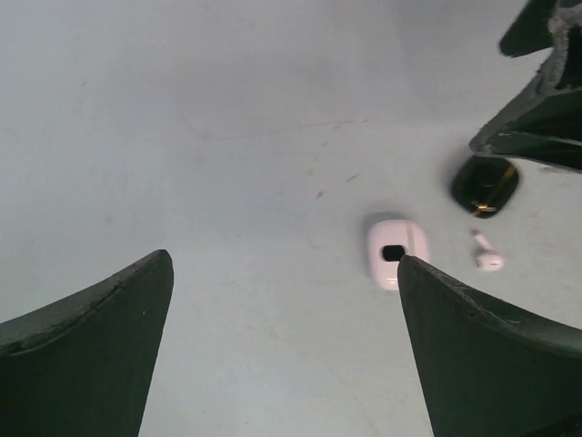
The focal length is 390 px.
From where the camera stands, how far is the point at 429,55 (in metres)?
0.350

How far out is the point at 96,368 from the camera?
0.321ft

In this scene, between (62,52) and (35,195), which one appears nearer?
(35,195)

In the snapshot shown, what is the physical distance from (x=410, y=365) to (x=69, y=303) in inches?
10.34

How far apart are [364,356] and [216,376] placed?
11.4 cm

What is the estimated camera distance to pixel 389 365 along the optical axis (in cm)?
29.6

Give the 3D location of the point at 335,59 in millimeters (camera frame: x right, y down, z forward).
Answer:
(40, -143, 352)

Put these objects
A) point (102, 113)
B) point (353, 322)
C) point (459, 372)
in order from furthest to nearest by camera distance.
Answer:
point (102, 113) → point (353, 322) → point (459, 372)

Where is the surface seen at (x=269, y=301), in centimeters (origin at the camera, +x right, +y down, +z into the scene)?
(-1.7, 6.6, 30.9)

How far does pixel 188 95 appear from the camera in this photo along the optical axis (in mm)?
349

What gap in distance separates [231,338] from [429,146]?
0.227 meters

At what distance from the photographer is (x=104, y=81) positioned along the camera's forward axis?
0.354 meters

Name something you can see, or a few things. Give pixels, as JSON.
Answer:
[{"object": "white case", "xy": [396, 250]}]

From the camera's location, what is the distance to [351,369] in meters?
0.296

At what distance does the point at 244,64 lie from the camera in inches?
13.93

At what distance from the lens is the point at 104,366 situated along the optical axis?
0.102 m

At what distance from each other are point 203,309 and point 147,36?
256 mm

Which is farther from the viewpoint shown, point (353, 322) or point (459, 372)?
point (353, 322)
